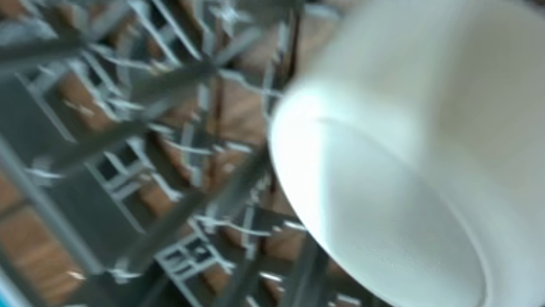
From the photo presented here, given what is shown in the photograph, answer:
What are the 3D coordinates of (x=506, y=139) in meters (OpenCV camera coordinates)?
(0.056, -0.003, 0.111)

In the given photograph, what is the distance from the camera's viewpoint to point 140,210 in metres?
0.281

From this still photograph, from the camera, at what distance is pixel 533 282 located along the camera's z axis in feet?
0.388

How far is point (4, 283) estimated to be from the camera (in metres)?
0.200

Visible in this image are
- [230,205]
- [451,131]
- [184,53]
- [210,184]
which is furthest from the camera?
[210,184]

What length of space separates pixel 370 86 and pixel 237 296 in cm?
17.1

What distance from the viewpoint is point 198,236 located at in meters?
0.276

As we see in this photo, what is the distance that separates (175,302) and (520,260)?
0.757 ft

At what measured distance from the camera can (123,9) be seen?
23.8 centimetres

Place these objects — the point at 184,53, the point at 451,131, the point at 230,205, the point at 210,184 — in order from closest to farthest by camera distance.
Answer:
the point at 451,131, the point at 230,205, the point at 184,53, the point at 210,184

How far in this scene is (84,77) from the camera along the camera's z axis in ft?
0.839

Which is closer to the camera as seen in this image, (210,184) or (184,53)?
(184,53)

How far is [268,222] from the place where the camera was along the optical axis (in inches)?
10.33

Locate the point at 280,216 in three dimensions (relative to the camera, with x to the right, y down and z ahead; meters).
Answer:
(0.005, 0.037, 0.263)

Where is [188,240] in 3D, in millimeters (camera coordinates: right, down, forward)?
(-52, 54, 279)

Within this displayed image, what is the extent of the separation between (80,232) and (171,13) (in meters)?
0.126

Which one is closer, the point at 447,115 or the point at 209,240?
the point at 447,115

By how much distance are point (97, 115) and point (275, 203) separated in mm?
122

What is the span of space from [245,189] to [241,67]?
6.9 cm

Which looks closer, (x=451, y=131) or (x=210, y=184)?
(x=451, y=131)

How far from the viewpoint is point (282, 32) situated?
8.70 inches

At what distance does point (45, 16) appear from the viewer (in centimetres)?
25.0

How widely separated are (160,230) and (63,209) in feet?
0.212
